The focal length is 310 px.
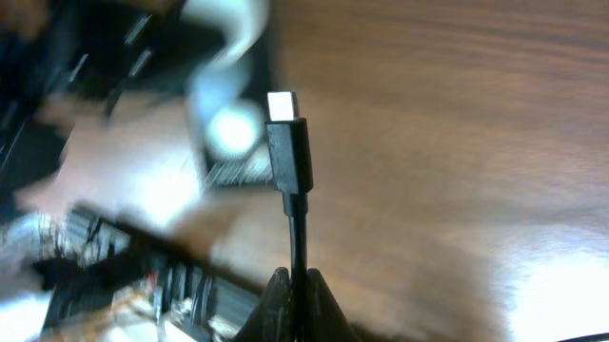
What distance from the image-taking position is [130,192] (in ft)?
1.643

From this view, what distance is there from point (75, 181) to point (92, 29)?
476mm

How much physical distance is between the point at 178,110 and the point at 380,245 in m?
0.320

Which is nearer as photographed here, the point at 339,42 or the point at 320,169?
the point at 339,42

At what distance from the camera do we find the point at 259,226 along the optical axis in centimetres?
40.2

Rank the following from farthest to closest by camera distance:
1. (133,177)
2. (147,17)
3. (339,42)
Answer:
(133,177), (339,42), (147,17)

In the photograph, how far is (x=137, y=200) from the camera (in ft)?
1.631

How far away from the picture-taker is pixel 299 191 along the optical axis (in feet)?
0.289

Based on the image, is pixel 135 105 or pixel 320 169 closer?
pixel 320 169

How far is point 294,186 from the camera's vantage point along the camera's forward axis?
0.288 feet

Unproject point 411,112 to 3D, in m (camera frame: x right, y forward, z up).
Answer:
(0.108, 0.302, 0.056)

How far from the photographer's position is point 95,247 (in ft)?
1.704

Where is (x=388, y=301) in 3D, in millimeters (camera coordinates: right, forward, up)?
(97, 343, -147)

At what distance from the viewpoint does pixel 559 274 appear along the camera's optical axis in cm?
27.4

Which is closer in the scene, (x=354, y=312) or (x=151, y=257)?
(x=354, y=312)

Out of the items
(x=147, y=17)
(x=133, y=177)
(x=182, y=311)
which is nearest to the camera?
(x=147, y=17)

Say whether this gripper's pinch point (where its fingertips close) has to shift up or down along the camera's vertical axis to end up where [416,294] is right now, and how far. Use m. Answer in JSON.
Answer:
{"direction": "down", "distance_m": 0.099}

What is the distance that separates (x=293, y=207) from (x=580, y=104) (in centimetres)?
28.3

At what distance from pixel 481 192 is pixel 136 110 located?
1.536ft

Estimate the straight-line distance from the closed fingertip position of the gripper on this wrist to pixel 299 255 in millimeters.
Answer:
9

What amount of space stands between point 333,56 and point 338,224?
0.185m

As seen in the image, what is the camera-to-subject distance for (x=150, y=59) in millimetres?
205

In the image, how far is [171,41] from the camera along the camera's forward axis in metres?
0.203

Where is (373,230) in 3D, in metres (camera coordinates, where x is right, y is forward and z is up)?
(0.078, 0.338, -0.066)

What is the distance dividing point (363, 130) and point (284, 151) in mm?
252

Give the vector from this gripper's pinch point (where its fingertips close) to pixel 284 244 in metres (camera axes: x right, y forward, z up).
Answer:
(-0.021, 0.295, -0.059)

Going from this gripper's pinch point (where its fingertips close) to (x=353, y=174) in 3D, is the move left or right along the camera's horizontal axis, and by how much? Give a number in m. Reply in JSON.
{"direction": "right", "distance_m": 0.057}
